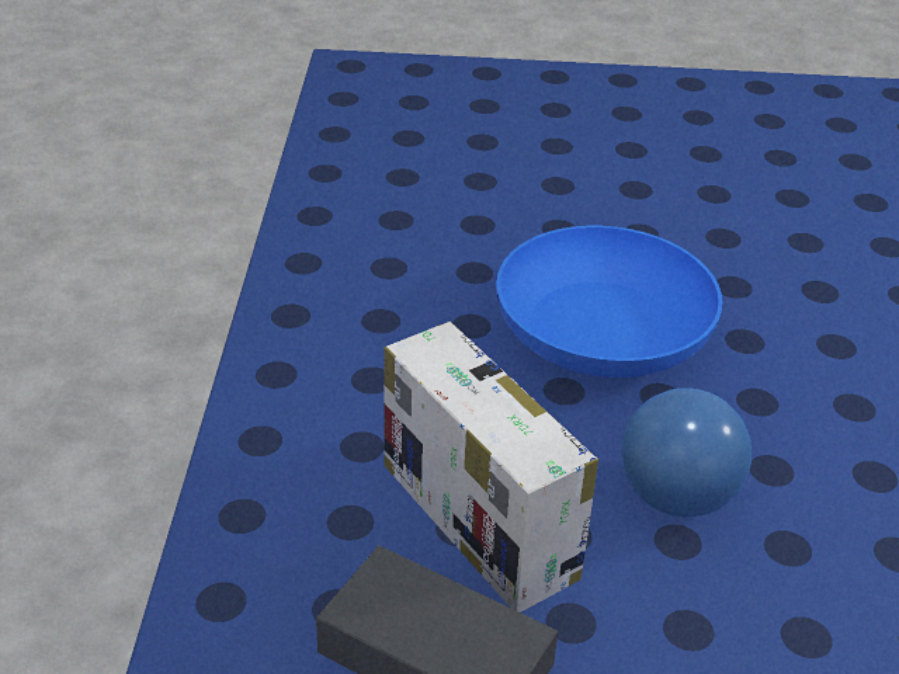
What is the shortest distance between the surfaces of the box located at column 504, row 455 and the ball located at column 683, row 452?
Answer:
about 47 mm
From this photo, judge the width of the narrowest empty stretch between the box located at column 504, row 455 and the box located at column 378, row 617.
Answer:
about 17 mm
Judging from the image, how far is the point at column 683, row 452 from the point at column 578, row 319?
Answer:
about 175 mm
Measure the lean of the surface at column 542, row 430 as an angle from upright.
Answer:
about 90 deg
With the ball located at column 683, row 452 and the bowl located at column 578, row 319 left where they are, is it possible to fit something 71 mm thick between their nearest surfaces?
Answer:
no
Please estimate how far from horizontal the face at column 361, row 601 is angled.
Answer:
about 0 deg
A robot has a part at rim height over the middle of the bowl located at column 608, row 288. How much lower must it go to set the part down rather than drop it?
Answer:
about 29 mm
